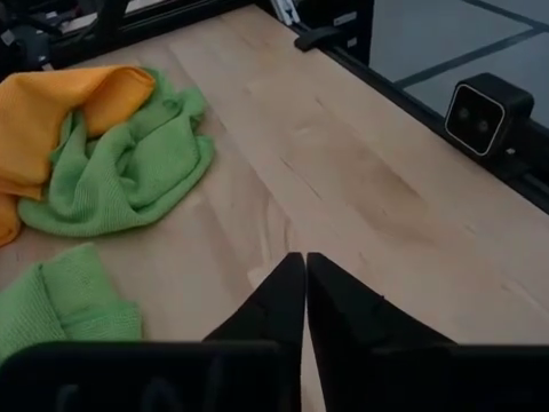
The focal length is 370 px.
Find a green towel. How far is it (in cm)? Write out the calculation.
Pixel: (126, 175)
Edges: (22, 218), (201, 118)
Size in the image = √((201 - 22)² + (218 - 118)²) = 205 px
Actual size ≈ 17.6 cm
Depth = focal length · actual size / size in the image = 370 · 17.6 / 205 = 31.8 cm
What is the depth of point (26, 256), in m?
0.286
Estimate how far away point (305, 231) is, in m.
0.265
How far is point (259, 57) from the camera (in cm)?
44.8
